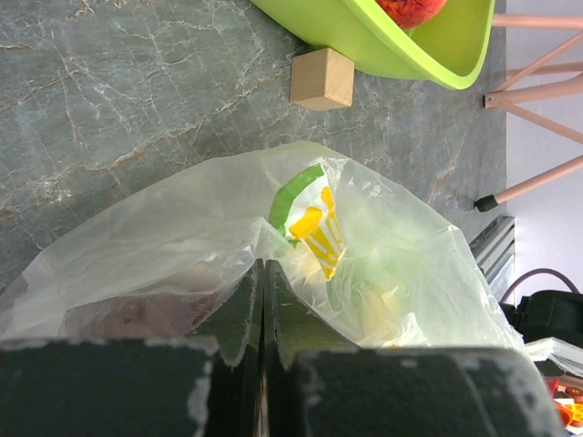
**Which lies at the greater depth: the spot at [454, 167] or the bag at pixel [177, 218]?**
The spot at [454, 167]

**The spot at [146, 193] is how far from the camera? Give it in cm.**
~18.9 centimetres

**I need the actual distance from the table at pixel [14, 118] to the bag at pixel [177, 218], not the on-screen one. Give it in cm.**
~7.6 centimetres

**How much farther from the camera is the spot at [255, 33] than the spot at [78, 149]? Give it in cm.**
~7.1 centimetres

